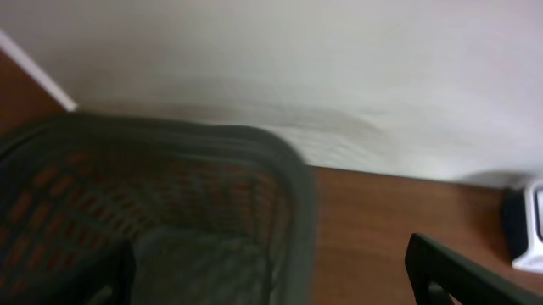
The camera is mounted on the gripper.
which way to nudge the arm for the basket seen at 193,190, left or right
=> left
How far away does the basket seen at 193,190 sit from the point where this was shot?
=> 0.342m
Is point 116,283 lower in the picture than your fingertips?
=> yes
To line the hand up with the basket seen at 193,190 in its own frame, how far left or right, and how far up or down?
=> left by 0.098m, down by 0.120m
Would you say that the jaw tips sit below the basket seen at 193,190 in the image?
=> yes
